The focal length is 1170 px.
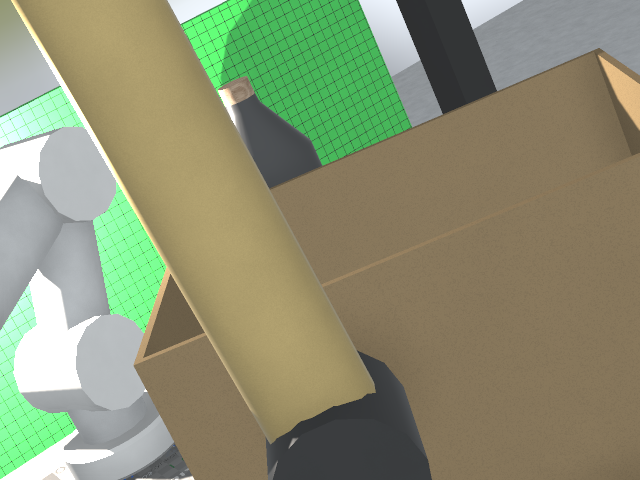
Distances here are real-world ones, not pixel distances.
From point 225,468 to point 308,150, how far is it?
0.367m

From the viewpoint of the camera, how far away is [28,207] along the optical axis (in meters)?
1.106

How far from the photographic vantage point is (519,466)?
0.799 metres

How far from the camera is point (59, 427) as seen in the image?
1.327 m

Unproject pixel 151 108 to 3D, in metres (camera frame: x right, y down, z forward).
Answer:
(-0.087, -0.068, 0.604)

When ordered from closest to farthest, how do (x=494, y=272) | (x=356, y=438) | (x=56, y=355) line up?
(x=356, y=438)
(x=494, y=272)
(x=56, y=355)

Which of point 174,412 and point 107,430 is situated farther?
point 107,430

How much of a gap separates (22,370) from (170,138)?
2.077 ft

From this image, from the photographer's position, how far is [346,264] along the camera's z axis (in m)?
1.063

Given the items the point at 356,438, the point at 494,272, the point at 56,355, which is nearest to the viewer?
the point at 356,438

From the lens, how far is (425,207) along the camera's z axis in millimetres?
1047

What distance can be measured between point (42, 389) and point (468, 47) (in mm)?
2282

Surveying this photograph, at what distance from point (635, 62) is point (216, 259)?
4057 millimetres

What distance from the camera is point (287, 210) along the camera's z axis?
1.046 meters

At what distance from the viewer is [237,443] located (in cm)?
79.1

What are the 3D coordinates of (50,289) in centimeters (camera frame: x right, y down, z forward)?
(-26.4, 4.9, 114.9)

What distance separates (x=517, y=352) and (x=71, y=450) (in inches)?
23.02

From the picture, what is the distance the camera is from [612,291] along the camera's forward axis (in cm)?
75.9

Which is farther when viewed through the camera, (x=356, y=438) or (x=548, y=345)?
(x=548, y=345)

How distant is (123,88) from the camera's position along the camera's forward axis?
1.965ft

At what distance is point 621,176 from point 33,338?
66.9 cm

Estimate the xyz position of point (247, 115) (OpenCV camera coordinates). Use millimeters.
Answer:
(-66, -113, 1062)
